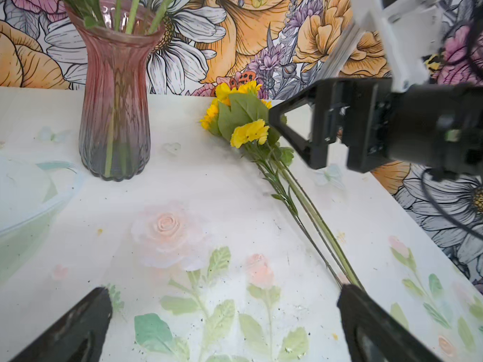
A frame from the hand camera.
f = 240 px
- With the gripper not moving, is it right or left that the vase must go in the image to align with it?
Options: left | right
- right
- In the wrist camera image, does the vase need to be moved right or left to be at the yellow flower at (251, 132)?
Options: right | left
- right
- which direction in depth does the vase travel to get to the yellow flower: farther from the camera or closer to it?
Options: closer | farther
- farther
